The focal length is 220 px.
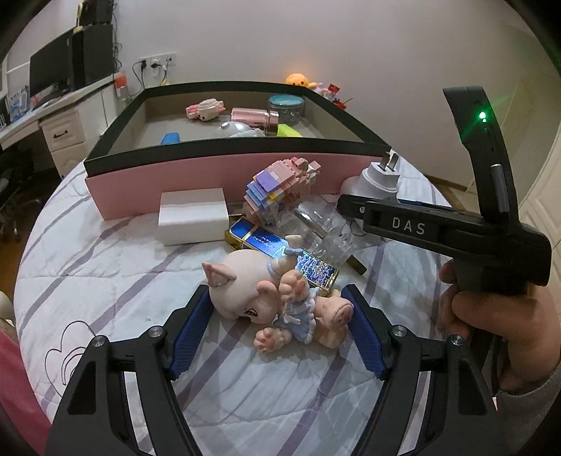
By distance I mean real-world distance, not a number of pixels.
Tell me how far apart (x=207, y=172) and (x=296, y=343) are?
5.11 inches

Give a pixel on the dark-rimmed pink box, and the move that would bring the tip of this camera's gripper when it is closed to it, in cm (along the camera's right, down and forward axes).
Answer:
(210, 172), offset (-4.7, -7.8, 2.0)

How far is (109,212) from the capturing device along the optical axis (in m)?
0.140

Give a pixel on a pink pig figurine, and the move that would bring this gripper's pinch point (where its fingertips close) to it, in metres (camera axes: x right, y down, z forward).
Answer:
[267, 298], offset (-0.004, -0.004, -0.034)

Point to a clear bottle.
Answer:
(323, 232)

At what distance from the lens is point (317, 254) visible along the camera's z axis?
0.143m

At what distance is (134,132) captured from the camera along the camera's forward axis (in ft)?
0.701

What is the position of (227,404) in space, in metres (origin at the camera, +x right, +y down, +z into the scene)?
(-0.024, 0.088, 0.081)

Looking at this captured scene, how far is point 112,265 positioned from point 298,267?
13.0 centimetres

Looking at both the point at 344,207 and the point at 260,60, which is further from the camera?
the point at 260,60

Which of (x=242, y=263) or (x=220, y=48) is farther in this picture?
(x=220, y=48)

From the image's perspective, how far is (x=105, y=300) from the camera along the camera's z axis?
0.102m

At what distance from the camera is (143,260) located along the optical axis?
128 mm

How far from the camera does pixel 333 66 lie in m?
1.060

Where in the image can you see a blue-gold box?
[281, 253]

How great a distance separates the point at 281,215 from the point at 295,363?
100 mm

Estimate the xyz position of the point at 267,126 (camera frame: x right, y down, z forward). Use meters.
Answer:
(-0.008, -0.110, 0.210)

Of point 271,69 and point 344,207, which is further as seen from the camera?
point 271,69

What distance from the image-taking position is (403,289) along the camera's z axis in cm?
14.5

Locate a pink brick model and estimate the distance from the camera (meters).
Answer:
(281, 186), 0.140 meters

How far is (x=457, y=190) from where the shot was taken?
6.764 feet

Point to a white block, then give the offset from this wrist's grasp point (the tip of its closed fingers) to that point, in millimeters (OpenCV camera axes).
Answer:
[193, 214], offset (-55, -46, 8)

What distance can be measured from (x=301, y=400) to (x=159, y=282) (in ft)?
0.358
